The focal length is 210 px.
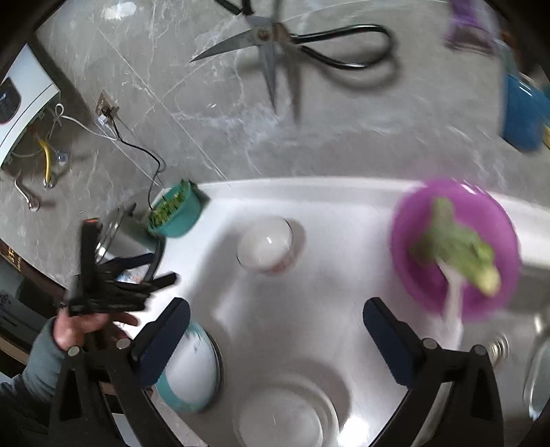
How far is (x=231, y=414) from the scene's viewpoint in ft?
0.921

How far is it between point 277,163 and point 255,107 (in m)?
0.144

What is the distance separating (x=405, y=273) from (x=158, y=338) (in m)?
0.262

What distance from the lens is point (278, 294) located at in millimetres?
375

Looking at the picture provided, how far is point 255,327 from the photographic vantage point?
1.174ft

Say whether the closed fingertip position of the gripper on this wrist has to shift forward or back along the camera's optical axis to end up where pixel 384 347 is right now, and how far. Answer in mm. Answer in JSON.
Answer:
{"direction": "back", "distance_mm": 48}

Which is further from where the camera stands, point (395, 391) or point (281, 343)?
point (281, 343)

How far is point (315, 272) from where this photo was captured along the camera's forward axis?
0.367m

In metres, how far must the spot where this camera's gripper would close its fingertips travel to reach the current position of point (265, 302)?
0.262

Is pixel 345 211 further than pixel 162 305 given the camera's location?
No

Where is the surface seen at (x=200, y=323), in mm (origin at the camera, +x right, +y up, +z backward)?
(-163, -181, -417)

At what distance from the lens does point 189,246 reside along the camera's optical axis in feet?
1.899

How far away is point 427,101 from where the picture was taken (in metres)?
0.180

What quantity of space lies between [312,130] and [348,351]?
1.190ft

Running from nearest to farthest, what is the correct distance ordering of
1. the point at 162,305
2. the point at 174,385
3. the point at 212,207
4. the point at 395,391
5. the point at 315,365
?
the point at 395,391 → the point at 315,365 → the point at 174,385 → the point at 162,305 → the point at 212,207

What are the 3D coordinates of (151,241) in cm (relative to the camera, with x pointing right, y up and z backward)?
(-40.8, -0.5, -61.4)

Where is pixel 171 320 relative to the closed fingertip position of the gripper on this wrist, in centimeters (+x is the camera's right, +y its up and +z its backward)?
(-5.1, -0.2, 4.1)

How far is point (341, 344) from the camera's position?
278mm

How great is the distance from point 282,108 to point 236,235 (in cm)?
31.3

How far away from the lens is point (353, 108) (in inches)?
9.98

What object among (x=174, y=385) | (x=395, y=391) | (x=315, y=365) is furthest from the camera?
(x=174, y=385)

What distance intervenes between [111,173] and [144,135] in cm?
27.5

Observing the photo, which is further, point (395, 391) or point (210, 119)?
point (210, 119)

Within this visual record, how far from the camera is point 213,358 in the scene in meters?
0.347

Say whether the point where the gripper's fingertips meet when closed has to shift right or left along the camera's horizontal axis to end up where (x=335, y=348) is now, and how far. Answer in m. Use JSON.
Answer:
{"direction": "right", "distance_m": 0.091}

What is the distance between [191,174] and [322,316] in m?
0.580

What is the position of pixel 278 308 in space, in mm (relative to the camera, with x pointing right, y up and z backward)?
(7, -121, -359)
